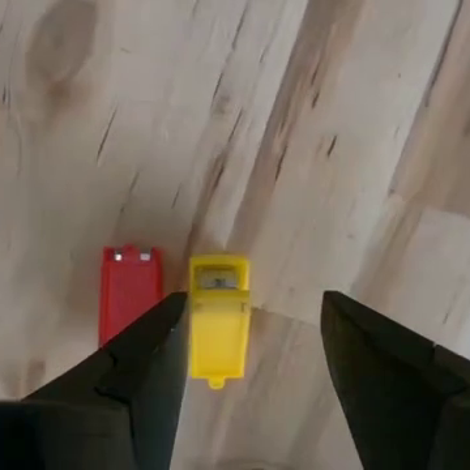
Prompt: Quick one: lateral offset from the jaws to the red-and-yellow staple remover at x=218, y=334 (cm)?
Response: left: 1.1 cm

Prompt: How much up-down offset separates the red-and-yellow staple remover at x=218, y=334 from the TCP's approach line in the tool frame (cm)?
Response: down: 0.8 cm

